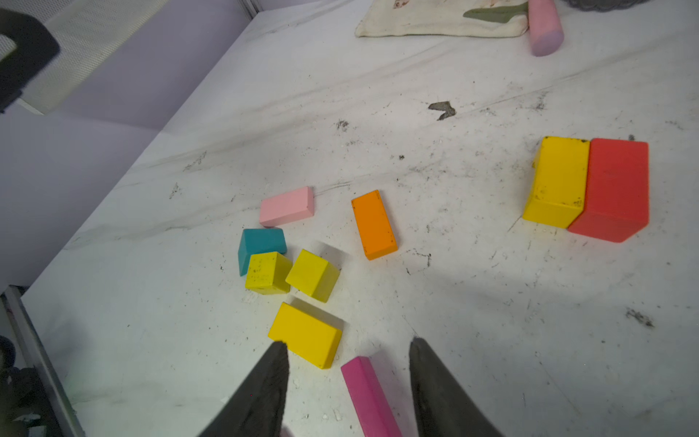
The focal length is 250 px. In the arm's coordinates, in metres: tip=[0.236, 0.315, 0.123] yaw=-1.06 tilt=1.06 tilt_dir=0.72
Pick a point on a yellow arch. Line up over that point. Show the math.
Yellow arch: pixel (559, 177)
Where the gripper would land: (394, 361)
Error right in the image ≈ 0.134 m
Error up in the image ≈ 0.102 m
Image right, in the arm's axes = (cos(yaw), sin(yaw)) = (cos(-1.06), sin(-1.06)) = (0.489, -0.872)
Image up, in the arm's axes = (-sin(yaw), cos(yaw)) = (0.872, 0.489)
Move = error right × image right + error up × image up = 0.134 × (0.489, -0.872) + 0.102 × (0.872, 0.489) = (0.154, -0.067) m
Target = tip + move = (0.236, 0.315) + (0.154, -0.067) = (0.390, 0.248) m
Distance to move = √(0.154² + (-0.067)²) = 0.168 m
Lined up before moving (within 0.02 m)? 0.168 ≥ 0.02, so no
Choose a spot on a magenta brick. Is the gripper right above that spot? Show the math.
Magenta brick: pixel (368, 397)
Where the gripper would land: (394, 361)
Error right in the image ≈ -0.014 m
Error up in the image ≈ -0.019 m
Image right, in the arm's axes = (cos(yaw), sin(yaw)) = (cos(-1.06), sin(-1.06)) = (0.489, -0.872)
Image up, in the arm's axes = (-sin(yaw), cos(yaw)) = (0.872, 0.489)
Move = error right × image right + error up × image up = -0.014 × (0.489, -0.872) + (-0.019) × (0.872, 0.489) = (-0.023, 0.003) m
Target = tip + move = (0.236, 0.315) + (-0.023, 0.003) = (0.213, 0.318) m
Distance to move = √((-0.023)² + 0.003²) = 0.023 m
Lined up (within 0.02 m)? 0.023 ≥ 0.02, so no
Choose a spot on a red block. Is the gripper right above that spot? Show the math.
Red block: pixel (614, 190)
Where the gripper would land: (394, 361)
Error right in the image ≈ 0.157 m
Error up in the image ≈ 0.086 m
Image right, in the arm's axes = (cos(yaw), sin(yaw)) = (cos(-1.06), sin(-1.06)) = (0.489, -0.872)
Image up, in the arm's axes = (-sin(yaw), cos(yaw)) = (0.872, 0.489)
Move = error right × image right + error up × image up = 0.157 × (0.489, -0.872) + 0.086 × (0.872, 0.489) = (0.152, -0.095) m
Target = tip + move = (0.236, 0.315) + (0.152, -0.095) = (0.388, 0.220) m
Distance to move = √(0.152² + (-0.095)²) = 0.179 m
Lined up (within 0.02 m)? 0.179 ≥ 0.02, so no
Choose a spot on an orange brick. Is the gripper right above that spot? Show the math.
Orange brick: pixel (374, 224)
Where the gripper would land: (394, 361)
Error right in the image ≈ -0.005 m
Error up in the image ≈ 0.100 m
Image right, in the arm's axes = (cos(yaw), sin(yaw)) = (cos(-1.06), sin(-1.06)) = (0.489, -0.872)
Image up, in the arm's axes = (-sin(yaw), cos(yaw)) = (0.872, 0.489)
Move = error right × image right + error up × image up = -0.005 × (0.489, -0.872) + 0.100 × (0.872, 0.489) = (0.085, 0.053) m
Target = tip + move = (0.236, 0.315) + (0.085, 0.053) = (0.321, 0.368) m
Distance to move = √(0.085² + 0.053²) = 0.100 m
Lined up (within 0.02 m)? 0.100 ≥ 0.02, so no
